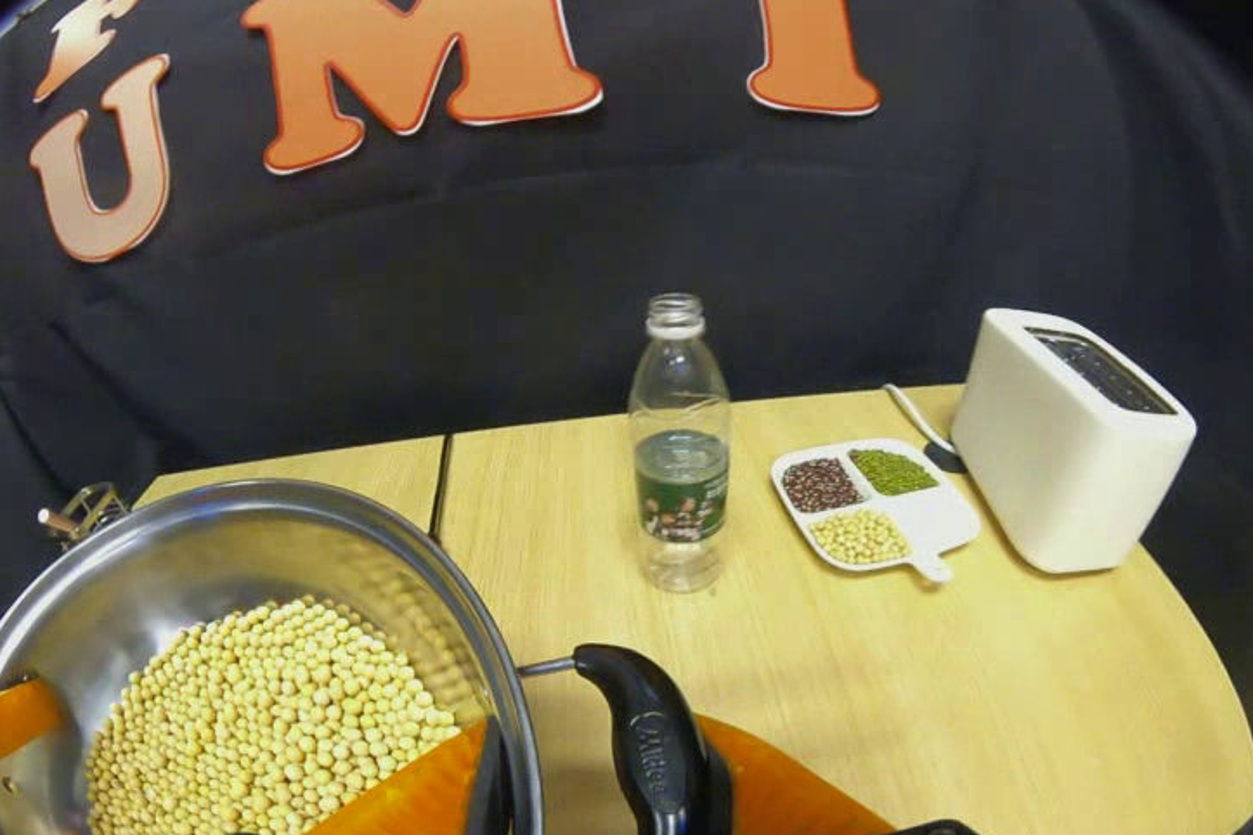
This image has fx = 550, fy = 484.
* **the small bottle depth estimate:** 11 in.
* **the small bottle grip opening:** 2 in.
* **the white toaster distance from lens:** 12 in.
